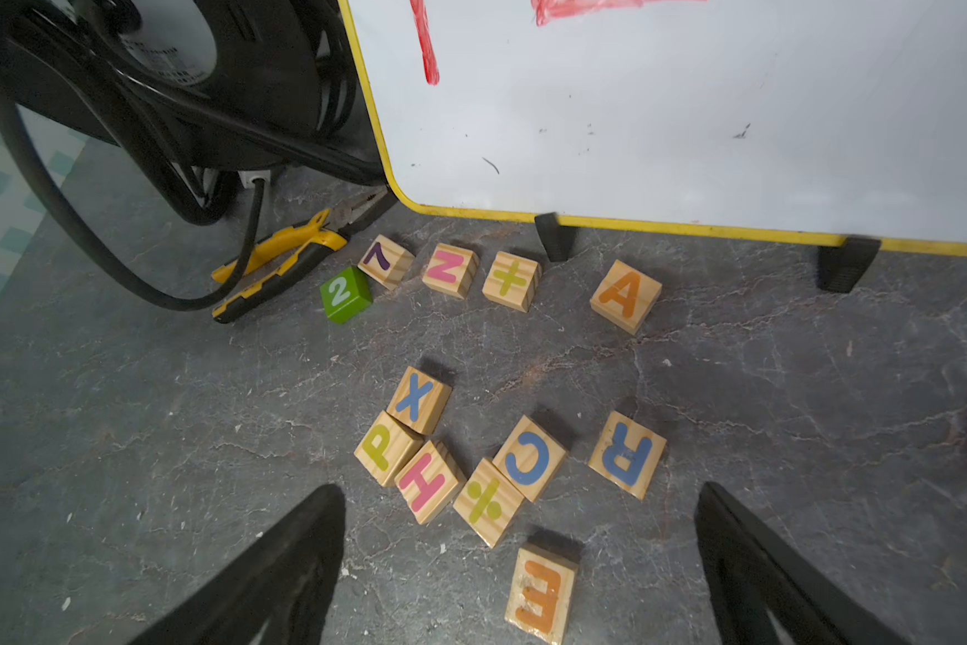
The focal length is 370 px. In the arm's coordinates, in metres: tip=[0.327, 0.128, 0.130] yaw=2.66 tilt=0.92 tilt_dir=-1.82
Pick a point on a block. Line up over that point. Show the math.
Block: pixel (624, 296)
Where the gripper would land: (585, 497)
Gap right in the picture: about 0.031 m
Gap up in the picture: about 0.100 m
Picture right, in the arm's axes = (cos(yaw), sin(yaw)) = (cos(2.66), sin(2.66)) = (-0.886, 0.463)
Picture up, in the arm's axes = (-sin(yaw), cos(yaw)) = (-0.463, -0.886)
Move = gap right * picture right + gap up * picture up = 0.031 * (-0.886, 0.463) + 0.100 * (-0.463, -0.886) = (-0.074, -0.074) m
Target = tip + move = (0.327, 0.128) + (-0.074, -0.074) = (0.253, 0.054) m
Distance to move = sqrt((-0.074)^2 + (-0.074)^2) = 0.105 m
Lined up to begin with (within 0.02 m)? 0.105 >= 0.02, so no
